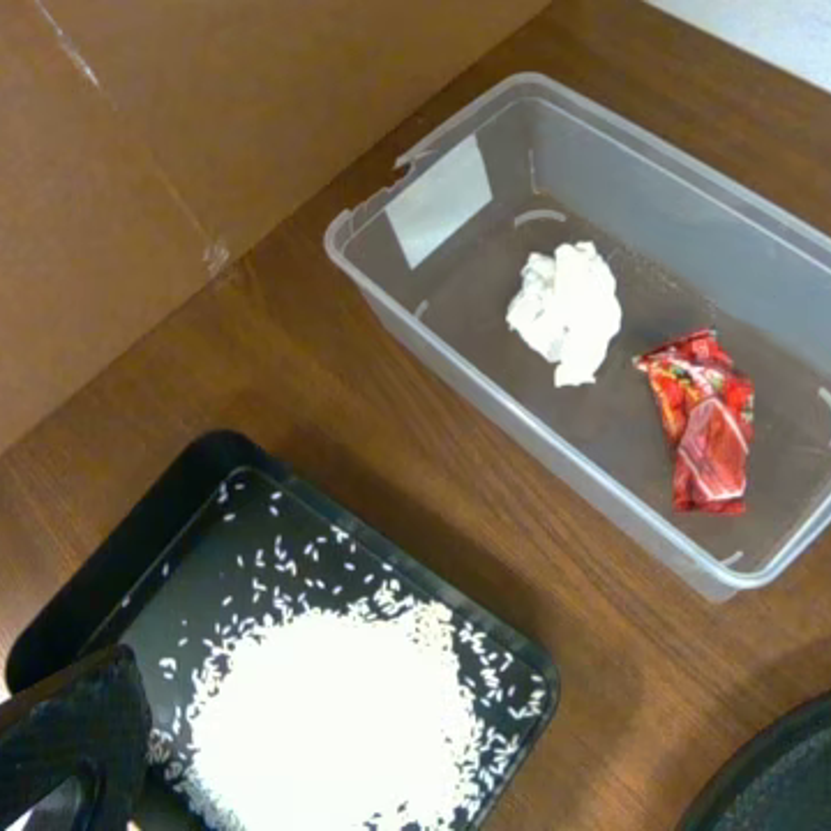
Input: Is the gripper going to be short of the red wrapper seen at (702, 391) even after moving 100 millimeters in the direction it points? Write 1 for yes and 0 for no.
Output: 1
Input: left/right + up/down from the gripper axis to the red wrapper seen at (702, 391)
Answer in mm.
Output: right: 108, down: 107
